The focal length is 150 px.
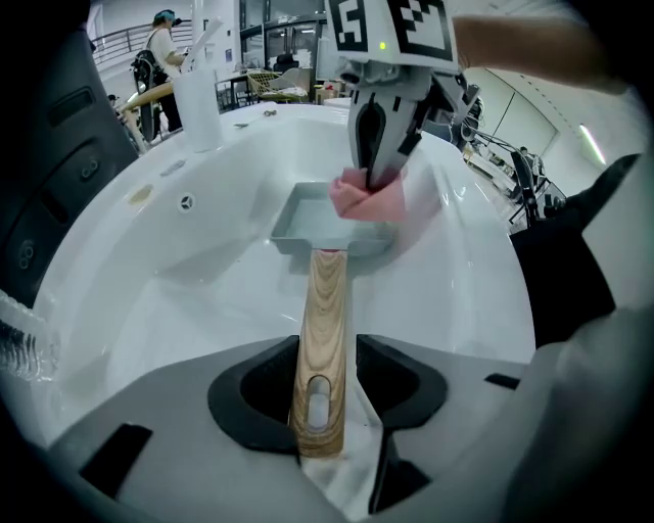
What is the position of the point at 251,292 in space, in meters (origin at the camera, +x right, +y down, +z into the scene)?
(-0.110, 0.047, 0.207)

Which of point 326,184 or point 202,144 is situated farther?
point 326,184

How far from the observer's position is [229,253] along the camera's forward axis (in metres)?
0.232

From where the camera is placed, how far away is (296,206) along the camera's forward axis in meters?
0.315

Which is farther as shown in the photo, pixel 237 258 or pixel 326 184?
pixel 326 184

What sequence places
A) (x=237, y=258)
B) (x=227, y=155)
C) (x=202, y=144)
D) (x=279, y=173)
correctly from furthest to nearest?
(x=279, y=173) > (x=237, y=258) > (x=227, y=155) > (x=202, y=144)

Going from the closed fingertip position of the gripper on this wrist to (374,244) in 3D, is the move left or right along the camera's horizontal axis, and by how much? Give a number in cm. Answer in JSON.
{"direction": "right", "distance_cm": 5.2}

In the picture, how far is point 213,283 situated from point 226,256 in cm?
4.9

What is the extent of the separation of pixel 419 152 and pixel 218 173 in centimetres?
34.6

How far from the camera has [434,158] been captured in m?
0.207

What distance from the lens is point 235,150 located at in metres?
0.189

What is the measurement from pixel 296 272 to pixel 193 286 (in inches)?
6.00

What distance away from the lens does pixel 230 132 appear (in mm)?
193

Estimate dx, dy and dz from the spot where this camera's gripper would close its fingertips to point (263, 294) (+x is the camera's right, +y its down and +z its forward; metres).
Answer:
(-0.100, -0.004, 0.097)

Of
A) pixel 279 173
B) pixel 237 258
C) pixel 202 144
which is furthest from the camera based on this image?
pixel 279 173

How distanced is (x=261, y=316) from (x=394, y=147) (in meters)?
0.241

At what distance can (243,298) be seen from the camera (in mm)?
198

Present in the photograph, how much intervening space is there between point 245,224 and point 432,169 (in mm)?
330

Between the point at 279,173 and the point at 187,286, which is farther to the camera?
the point at 279,173

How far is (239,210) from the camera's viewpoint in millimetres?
238

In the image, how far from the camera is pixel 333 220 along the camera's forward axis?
285 mm

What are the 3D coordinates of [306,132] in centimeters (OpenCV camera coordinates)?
(-4.8, -28.2, 27.9)

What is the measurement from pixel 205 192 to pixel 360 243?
220 millimetres

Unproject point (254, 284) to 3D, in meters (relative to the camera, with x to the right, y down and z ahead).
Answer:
(-0.109, 0.036, 0.216)

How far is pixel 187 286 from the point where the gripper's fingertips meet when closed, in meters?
0.206

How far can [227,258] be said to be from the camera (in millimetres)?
228
